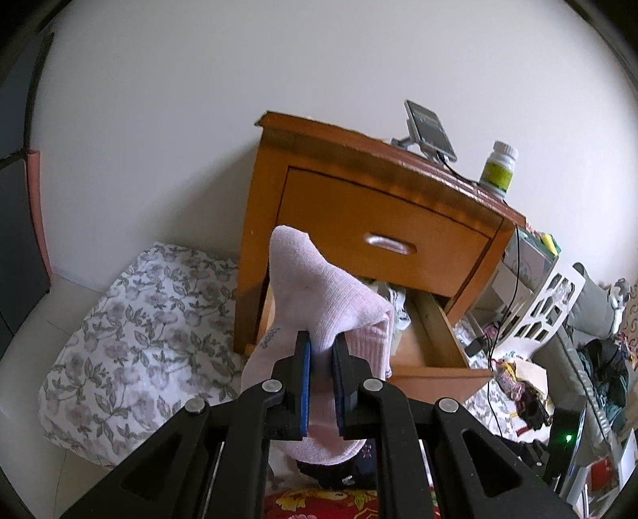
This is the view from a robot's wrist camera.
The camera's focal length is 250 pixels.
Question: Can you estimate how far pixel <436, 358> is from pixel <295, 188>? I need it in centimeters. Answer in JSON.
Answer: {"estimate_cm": 41.8}

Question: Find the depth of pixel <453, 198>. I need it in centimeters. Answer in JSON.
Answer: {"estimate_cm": 34.8}

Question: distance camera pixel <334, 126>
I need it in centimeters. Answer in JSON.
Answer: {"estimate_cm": 28.1}

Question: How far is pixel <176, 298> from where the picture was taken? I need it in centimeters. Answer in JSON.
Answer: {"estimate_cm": 59.5}

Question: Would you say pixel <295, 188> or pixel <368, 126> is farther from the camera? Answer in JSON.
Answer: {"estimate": "pixel <368, 126>"}

